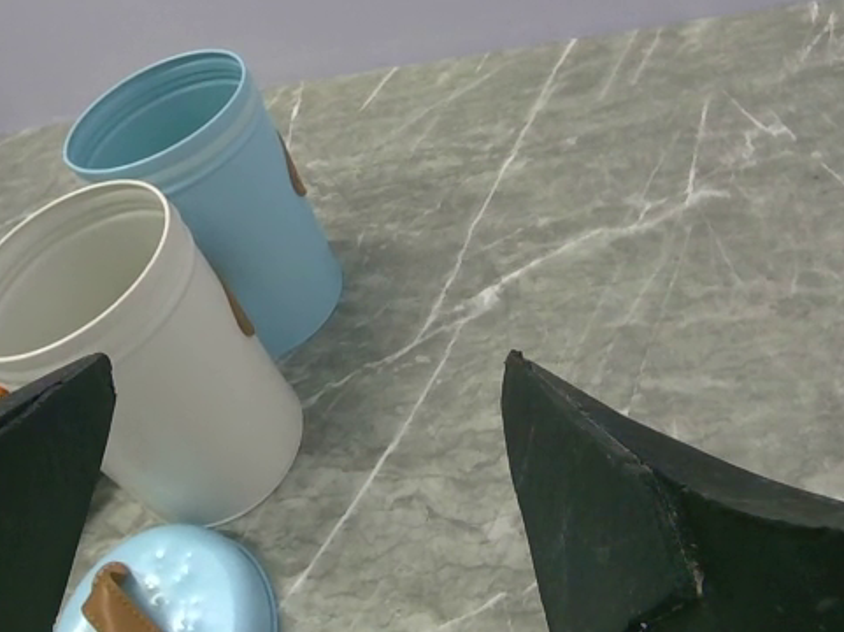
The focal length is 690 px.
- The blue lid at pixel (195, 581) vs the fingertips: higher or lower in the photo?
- lower
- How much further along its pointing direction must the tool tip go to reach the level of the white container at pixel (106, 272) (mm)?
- 149 mm
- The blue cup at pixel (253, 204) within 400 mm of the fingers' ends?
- yes
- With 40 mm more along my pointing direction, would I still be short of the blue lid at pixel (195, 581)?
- no
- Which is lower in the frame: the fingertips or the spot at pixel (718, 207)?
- the fingertips
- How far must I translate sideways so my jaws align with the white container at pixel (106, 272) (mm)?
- left: 109 mm
